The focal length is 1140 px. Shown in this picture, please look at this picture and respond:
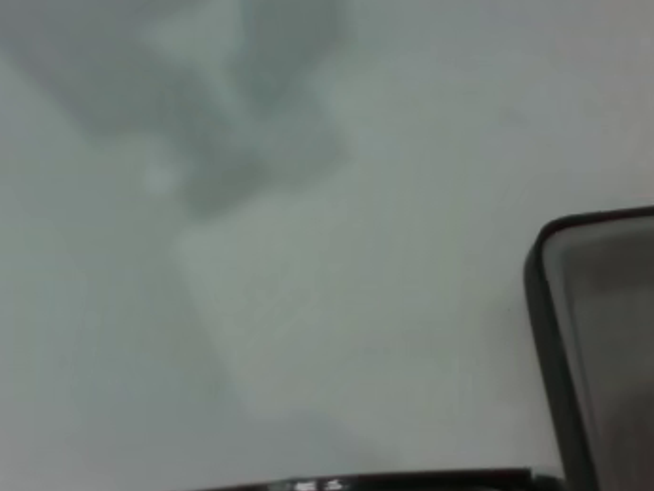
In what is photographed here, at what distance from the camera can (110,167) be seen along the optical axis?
0.218 metres

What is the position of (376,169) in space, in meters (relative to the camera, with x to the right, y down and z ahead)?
(0.009, -0.015, 0.222)

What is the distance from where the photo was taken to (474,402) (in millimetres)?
209

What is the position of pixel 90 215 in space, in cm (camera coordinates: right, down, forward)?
(-4.5, -0.6, 21.5)

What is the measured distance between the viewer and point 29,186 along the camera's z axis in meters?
0.215

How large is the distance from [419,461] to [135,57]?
0.095 m

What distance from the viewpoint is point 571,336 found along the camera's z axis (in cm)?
20.9

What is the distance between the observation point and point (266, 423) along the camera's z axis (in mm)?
205

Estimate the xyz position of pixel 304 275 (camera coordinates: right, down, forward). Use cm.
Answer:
(-0.4, 0.6, 21.4)

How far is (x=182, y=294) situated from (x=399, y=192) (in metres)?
0.046

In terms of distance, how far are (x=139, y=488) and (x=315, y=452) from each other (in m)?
0.032

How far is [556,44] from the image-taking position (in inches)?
9.17

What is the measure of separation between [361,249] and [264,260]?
18 mm

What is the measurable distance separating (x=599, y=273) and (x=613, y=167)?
24 mm

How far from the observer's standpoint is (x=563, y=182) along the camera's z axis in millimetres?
224

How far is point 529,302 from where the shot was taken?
0.217m

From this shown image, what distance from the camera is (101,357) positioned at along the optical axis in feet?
0.677
